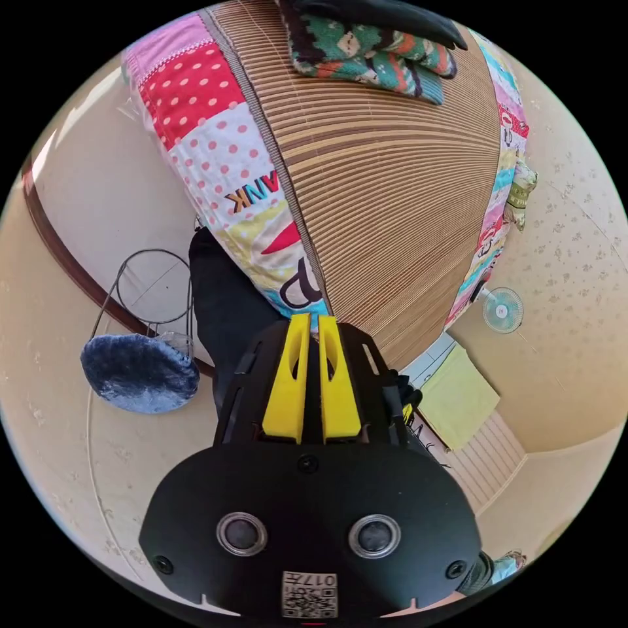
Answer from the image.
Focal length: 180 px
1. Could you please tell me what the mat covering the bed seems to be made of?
It seems to be made of thin strips of bamboo or wood.
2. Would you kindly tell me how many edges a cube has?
A cube has 12 edges.
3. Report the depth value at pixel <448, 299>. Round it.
The camera is separated from pixel <448, 299> by 82 centimetres.
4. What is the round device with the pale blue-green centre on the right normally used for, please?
Blowing air to cool people.
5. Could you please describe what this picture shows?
A fisheye view from a gripper with yellow fingers shows a bed with a slatted mat and colourful patchwork-style bedding, with folded knitwear on top, a chair with a fuzzy blue seat and a small fan nearby.
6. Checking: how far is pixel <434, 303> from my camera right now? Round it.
In this image, the depth of pixel <434, 303> is roughly 73 centimetres.
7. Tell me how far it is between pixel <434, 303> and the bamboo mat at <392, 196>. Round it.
The distance separating pixel <434, 303> and the bamboo mat at <392, 196> is roughly 63 centimetres.
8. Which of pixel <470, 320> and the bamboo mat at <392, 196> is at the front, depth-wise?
In this photo, of pixel <470, 320> and the bamboo mat at <392, 196>, the one closer to the camera is the bamboo mat at <392, 196>.
